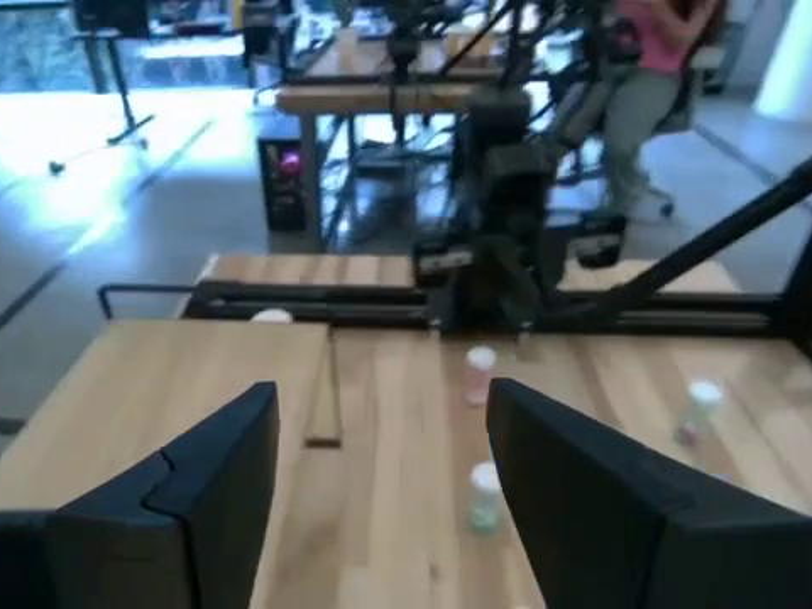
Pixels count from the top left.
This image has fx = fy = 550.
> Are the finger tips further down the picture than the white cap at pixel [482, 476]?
no
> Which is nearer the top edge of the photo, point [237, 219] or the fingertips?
point [237, 219]
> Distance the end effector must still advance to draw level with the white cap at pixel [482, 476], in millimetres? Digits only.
267
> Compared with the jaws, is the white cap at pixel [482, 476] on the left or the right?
right
